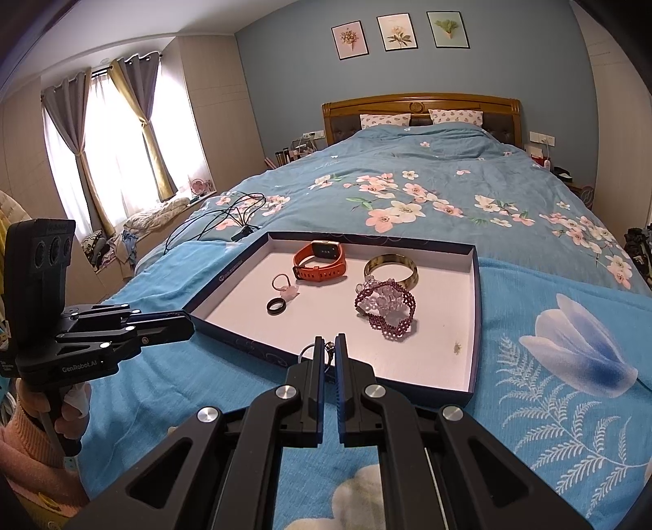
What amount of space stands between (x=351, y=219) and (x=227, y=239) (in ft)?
1.392

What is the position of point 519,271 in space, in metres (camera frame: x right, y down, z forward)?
(0.227, -0.013, 0.232)

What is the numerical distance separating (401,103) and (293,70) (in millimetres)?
1189

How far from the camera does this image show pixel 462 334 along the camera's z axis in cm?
19.9

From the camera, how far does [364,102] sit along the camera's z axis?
179.1cm

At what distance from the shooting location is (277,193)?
3.389 ft

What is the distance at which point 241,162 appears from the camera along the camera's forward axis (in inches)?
96.39

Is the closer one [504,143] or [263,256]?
[263,256]

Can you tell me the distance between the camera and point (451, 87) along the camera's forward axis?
1.398m

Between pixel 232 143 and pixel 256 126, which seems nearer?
pixel 232 143

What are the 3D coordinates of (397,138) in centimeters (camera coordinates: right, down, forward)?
(49.4, -101.5, 151.3)

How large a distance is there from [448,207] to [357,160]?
565 mm

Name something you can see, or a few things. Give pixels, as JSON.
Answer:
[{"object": "silver ring", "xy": [308, 351]}]

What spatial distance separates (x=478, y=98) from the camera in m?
1.300

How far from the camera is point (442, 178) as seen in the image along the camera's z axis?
80.5 cm

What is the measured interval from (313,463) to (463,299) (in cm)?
20.6

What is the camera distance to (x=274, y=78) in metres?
1.990

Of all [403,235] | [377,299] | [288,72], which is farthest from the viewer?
[288,72]
